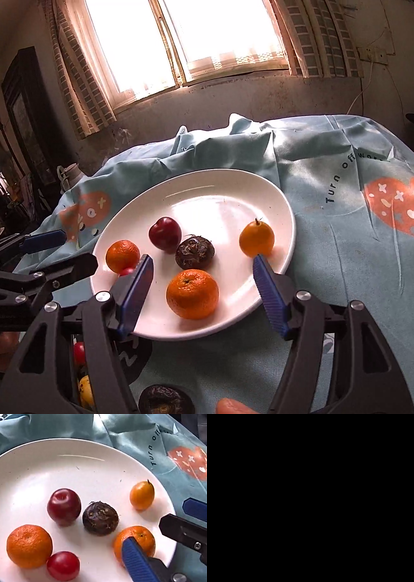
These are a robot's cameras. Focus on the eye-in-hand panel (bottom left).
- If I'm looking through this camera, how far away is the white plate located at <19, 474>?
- Maybe 25.1 centimeters.
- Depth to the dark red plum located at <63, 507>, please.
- Roughly 20.5 centimeters.
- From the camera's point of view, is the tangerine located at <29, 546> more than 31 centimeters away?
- no
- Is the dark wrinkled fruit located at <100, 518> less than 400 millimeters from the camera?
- yes
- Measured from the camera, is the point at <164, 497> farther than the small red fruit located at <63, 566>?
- yes
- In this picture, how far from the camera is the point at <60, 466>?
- It's roughly 29.0 centimeters from the lens.
